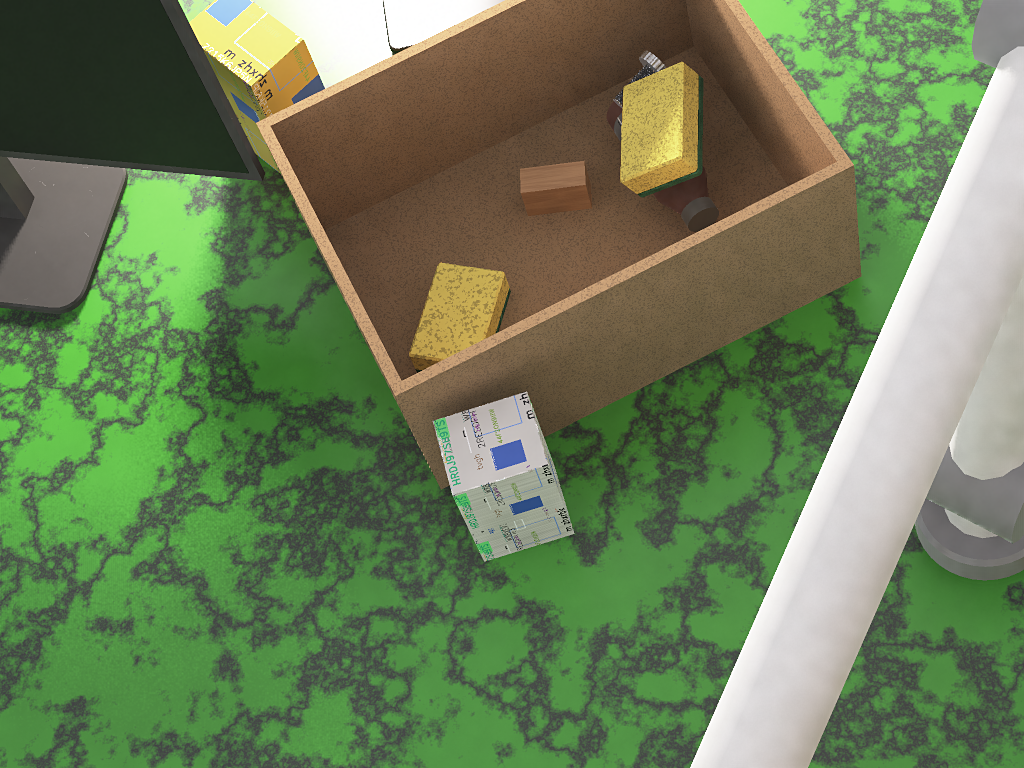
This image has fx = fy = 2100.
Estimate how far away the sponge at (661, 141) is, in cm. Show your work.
True size ≈ 10.5 cm
Edge pixels: (661, 70), (661, 189)
Size in the image = 189 - 70 = 119 px
Distance = focal length · true size / size in the image = 2100 · 10.5 / 119 = 185.3 cm
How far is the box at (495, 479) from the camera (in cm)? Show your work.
True size ≈ 8.0 cm
Edge pixels: (452, 493), (552, 462)
Size in the image = √((552 - 452)² + (493 - 462)²) = 105 px
Distance = focal length · true size / size in the image = 2100 · 8.0 / 105 = 160.0 cm
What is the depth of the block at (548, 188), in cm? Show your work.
True size ≈ 6.1 cm
Edge pixels: (521, 192), (590, 184)
Size in the image = √((590 - 521)² + (192 - 184)²) = 69 px
Distance = focal length · true size / size in the image = 2100 · 6.1 / 69 = 185.7 cm
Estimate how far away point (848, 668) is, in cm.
121.0
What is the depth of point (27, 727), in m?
1.728
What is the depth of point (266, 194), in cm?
194.0
